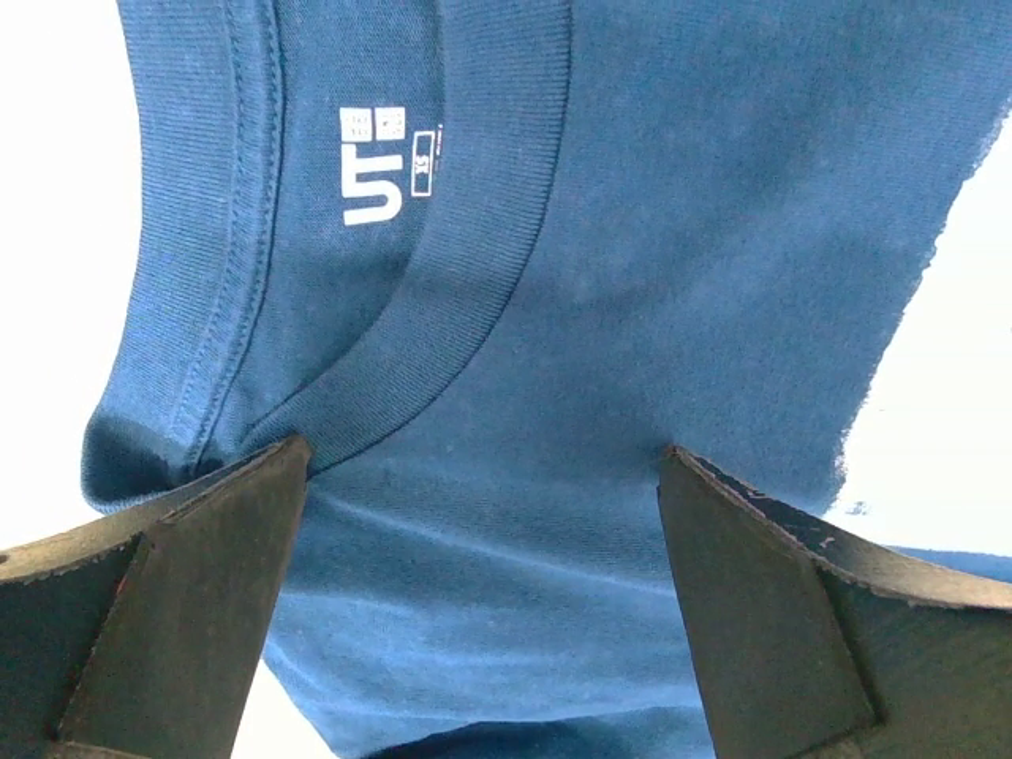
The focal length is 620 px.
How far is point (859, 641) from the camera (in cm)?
6.4
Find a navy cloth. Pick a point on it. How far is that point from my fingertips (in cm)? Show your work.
Where the fingertips would meet: pixel (479, 457), depth ≈ 14.9 cm
Navy cloth: pixel (497, 249), depth ≈ 12.1 cm
Ahead = object depth - fingertip depth = 12.1 - 14.9 = -2.8 cm
Right of the fingertips ≈ 0.5 cm
Down from the fingertips ≈ -4.4 cm
Straight-line distance = sqrt(ahead^2 + right^2 + down^2) = sqrt((-2.8)^2 + 0.5^2 + (-4.4)^2) = 5.2 cm
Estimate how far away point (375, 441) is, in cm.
13.7
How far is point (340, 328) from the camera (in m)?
0.129
